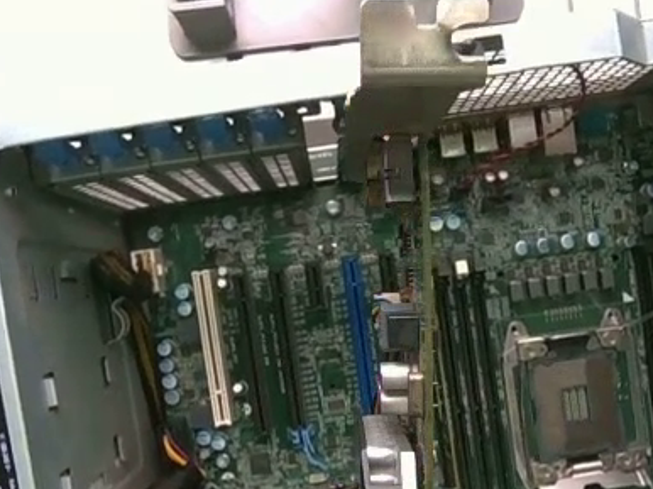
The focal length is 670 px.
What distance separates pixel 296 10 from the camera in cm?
40.2

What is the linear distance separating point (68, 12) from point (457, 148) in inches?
9.34

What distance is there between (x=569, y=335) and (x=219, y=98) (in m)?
0.243

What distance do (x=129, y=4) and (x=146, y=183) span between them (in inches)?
6.00

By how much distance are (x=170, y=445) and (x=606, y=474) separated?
24.0 cm

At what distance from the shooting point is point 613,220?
0.373 metres

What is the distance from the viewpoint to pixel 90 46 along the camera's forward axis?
0.402 m

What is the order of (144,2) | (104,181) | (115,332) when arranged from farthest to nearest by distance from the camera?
(144,2), (115,332), (104,181)

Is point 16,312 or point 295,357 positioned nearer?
point 16,312

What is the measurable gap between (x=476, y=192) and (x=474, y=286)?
2.09 inches

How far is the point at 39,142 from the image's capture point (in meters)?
0.233

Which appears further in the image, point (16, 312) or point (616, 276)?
point (616, 276)

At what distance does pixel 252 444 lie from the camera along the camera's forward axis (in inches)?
14.50

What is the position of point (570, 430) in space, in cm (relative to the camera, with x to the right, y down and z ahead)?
(13.9, 10.5, 36.3)

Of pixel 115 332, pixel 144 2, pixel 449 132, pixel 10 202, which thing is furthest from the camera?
pixel 144 2

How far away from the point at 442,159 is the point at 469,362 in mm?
114

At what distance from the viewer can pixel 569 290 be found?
1.203 ft

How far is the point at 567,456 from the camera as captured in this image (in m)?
0.362

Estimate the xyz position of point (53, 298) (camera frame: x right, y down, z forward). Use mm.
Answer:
(-112, 23, 277)

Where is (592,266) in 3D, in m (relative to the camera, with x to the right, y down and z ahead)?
(0.151, 0.013, 0.371)

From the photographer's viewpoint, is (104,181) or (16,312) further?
(104,181)

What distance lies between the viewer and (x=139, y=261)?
13.87 inches

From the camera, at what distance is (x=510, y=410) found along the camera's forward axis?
36.6 cm
